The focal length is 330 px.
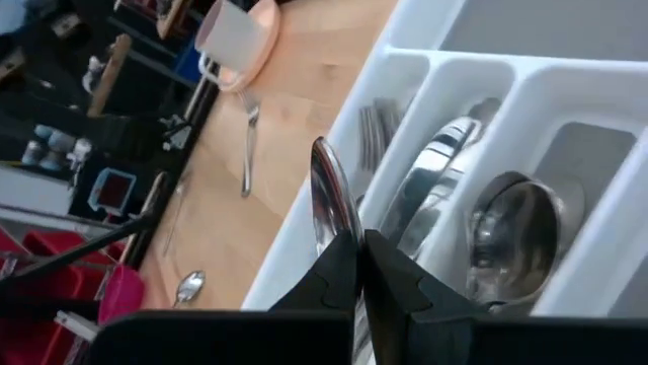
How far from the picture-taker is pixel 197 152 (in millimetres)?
682

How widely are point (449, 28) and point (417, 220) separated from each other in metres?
0.159

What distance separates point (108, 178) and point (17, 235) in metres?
1.009

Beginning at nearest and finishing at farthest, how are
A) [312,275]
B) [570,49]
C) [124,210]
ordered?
[312,275], [570,49], [124,210]

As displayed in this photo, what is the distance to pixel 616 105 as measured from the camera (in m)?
0.157

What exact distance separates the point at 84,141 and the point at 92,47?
0.322 m

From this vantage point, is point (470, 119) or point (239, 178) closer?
point (470, 119)

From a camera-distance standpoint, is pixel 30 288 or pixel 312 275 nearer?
pixel 312 275

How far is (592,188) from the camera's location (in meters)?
0.165

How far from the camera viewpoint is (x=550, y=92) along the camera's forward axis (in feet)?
0.553

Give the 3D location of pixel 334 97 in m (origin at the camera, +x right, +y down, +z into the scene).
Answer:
(0.011, -0.097, 0.369)

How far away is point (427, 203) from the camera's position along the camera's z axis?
21.3cm

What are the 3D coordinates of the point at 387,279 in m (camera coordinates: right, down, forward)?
(0.014, 0.021, 0.073)

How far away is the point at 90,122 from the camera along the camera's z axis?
593 millimetres

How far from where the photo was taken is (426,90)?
0.217 meters

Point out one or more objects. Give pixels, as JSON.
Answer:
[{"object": "spoon", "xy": [332, 198]}]

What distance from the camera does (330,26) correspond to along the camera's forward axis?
0.429 meters

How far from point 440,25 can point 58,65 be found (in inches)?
13.24
